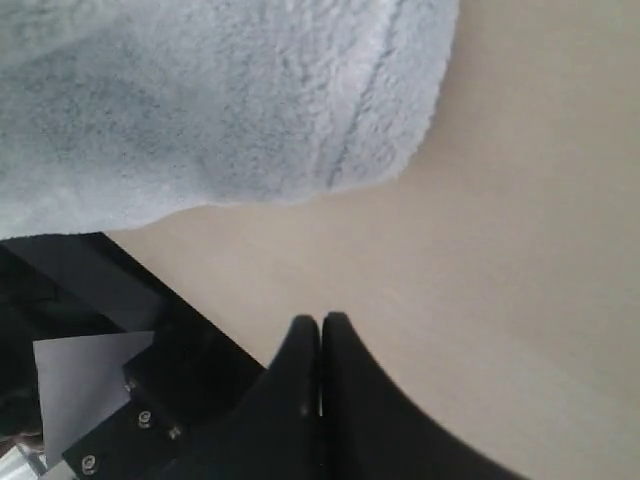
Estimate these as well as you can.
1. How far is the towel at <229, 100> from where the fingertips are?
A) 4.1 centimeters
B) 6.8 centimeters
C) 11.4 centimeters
B
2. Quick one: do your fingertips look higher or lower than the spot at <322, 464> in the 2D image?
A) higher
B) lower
A
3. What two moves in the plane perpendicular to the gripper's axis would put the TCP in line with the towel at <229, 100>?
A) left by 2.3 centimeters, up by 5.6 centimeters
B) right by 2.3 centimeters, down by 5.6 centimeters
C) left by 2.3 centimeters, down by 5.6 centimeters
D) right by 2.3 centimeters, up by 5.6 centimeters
A
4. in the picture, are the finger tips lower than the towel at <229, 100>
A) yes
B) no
A
